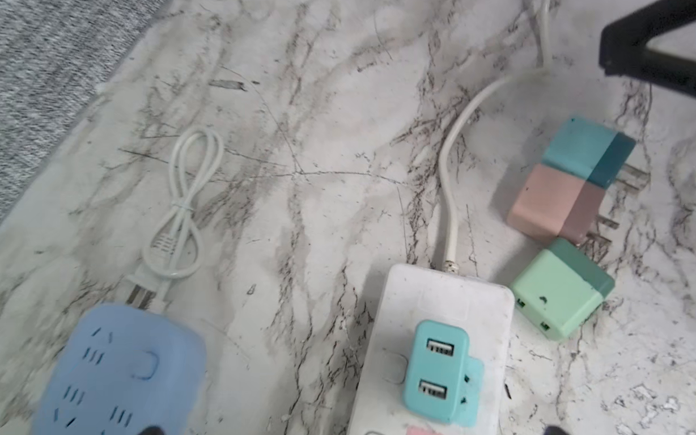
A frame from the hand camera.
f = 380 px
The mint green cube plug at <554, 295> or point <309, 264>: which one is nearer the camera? The mint green cube plug at <554, 295>, it seems.
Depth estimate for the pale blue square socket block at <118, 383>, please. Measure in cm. Roughly 23.7 cm from the viewpoint.
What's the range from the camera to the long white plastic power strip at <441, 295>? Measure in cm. Around 22.5 cm.
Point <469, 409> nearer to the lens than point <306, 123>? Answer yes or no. yes
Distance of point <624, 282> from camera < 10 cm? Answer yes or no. no
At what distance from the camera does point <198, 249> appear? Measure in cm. The depth is 29.6 cm.
